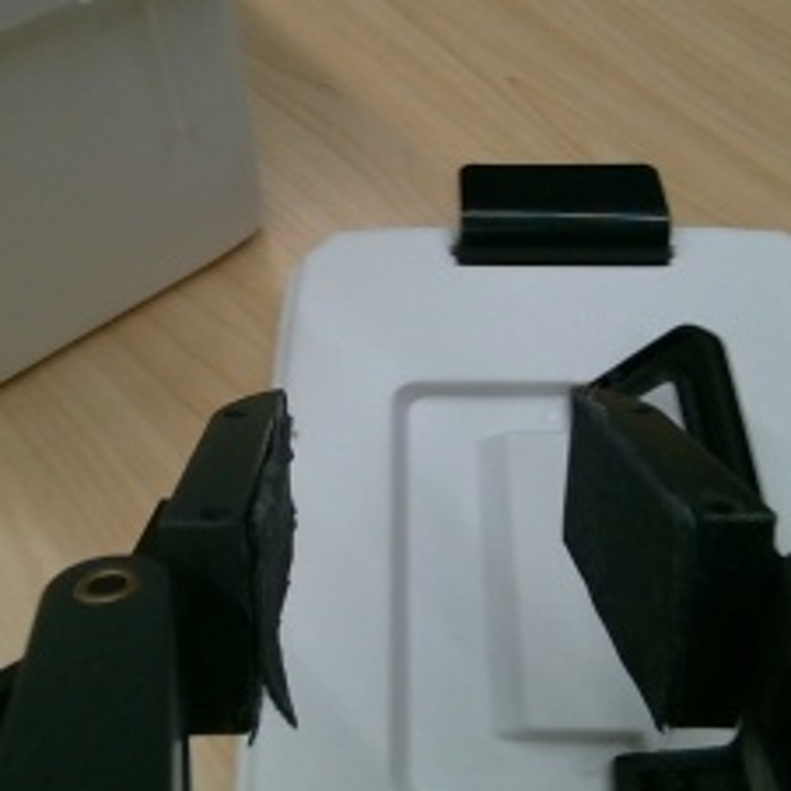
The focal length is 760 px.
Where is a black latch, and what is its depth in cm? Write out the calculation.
Location: (575, 215)
Edge pixels: (463, 215), (666, 215)
Size in the image = 666 − 463 = 203 px
True size ≈ 6.0 cm
Depth = focal length × true size ÷ size in the image = 760 × 6.0 ÷ 203 = 22.5 cm
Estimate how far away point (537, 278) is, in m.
0.23
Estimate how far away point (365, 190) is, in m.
0.30
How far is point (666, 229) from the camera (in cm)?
22.7
